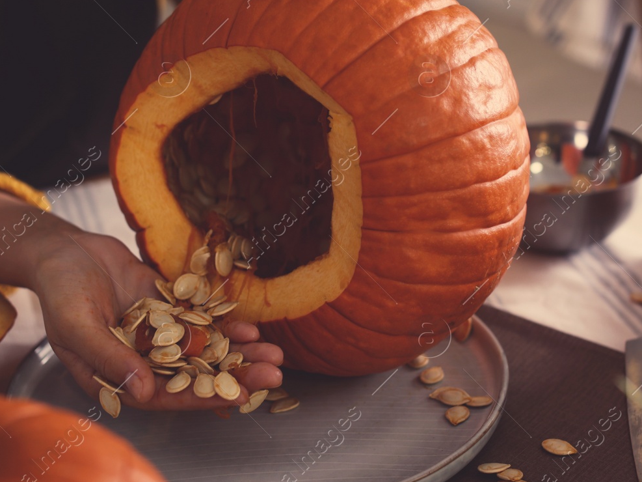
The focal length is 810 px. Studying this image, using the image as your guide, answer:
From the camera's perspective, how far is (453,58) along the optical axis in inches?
24.3

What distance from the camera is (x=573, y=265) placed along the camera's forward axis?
0.92 m

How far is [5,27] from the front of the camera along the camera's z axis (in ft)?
3.66

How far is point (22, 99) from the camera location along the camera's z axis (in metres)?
1.21

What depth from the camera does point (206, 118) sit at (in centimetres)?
81

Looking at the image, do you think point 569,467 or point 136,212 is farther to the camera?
point 136,212

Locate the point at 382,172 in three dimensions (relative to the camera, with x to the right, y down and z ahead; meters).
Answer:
(0.05, -0.05, 0.61)

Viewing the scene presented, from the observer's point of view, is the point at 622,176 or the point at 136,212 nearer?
the point at 136,212

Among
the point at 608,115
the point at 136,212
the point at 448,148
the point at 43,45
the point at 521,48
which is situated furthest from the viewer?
the point at 521,48

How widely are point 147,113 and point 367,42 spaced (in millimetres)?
225

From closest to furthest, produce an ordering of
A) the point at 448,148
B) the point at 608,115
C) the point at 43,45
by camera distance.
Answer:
1. the point at 448,148
2. the point at 608,115
3. the point at 43,45

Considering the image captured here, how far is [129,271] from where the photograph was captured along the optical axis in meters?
0.74

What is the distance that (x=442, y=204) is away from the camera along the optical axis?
623 millimetres

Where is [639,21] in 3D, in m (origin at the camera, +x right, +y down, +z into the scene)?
(0.62, -0.43, 1.59)

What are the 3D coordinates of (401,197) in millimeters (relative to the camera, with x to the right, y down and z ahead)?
(61, -33, 620)

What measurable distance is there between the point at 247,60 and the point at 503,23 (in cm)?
340

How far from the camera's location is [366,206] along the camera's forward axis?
0.63 metres

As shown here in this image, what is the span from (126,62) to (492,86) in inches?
31.8

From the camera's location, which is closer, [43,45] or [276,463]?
[276,463]

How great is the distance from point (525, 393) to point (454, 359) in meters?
0.07

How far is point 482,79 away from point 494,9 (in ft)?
11.2

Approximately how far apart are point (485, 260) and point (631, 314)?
0.85ft

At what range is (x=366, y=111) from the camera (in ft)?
1.99
